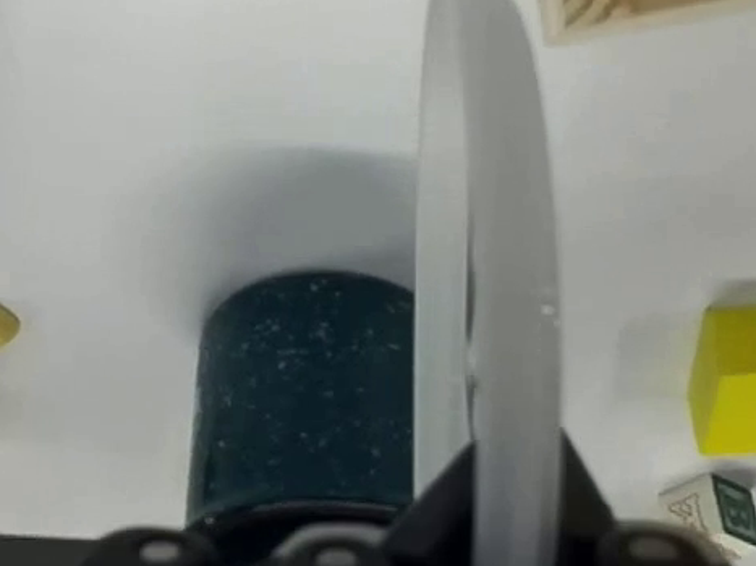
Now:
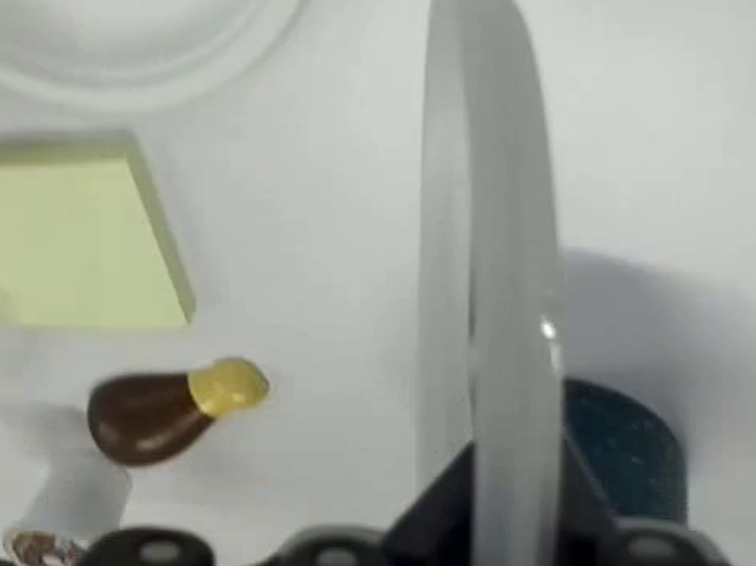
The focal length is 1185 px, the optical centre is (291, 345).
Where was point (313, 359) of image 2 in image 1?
[56, 287]
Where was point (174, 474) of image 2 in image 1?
out of view
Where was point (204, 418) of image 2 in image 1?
out of view
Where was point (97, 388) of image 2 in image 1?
out of view
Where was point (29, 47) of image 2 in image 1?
out of view
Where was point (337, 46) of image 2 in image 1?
out of view
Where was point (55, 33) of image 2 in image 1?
out of view
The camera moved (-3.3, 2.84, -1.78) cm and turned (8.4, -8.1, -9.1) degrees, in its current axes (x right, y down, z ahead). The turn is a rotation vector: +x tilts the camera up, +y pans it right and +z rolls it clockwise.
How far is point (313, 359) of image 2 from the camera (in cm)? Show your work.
In image 1: (56, 287)
Lens distortion: small
Corrected for the turn = (56, 287) rotated by (-8.4, 8.1, 9.1) degrees = (224, 437)
Parallax in x = 224 - 313 = -89 px
Pixels from centre = 224 - 291 = -67 px
Depth = (focal length * move right - pixels from centre * move ahead) / parallax = (1185 * (-3.3) - (-67) * (-1.78)) / (-89) = (-3910.5 - 119.26) / (-89) = -4029.76 / (-89) = 45.3 cm
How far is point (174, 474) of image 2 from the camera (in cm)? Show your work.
In image 1: out of view, so can't triangulate
Depth by eye ≈ 53.3 cm
